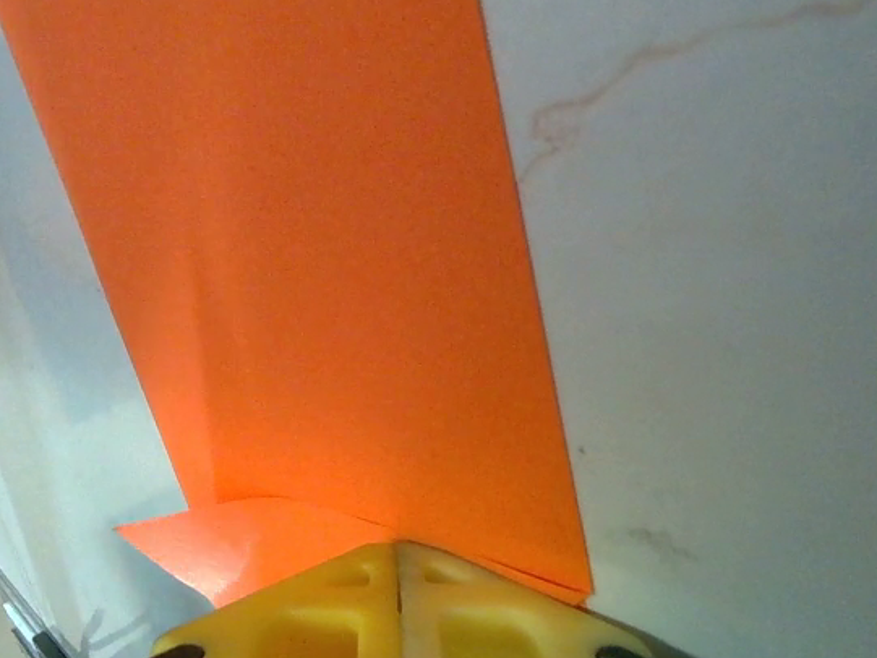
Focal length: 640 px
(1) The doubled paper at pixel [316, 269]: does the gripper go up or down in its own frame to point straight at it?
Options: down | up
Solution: up
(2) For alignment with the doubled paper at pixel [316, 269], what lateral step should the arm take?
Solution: Left: 1.1 cm.
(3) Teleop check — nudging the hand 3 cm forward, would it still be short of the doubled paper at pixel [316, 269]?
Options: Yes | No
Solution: No
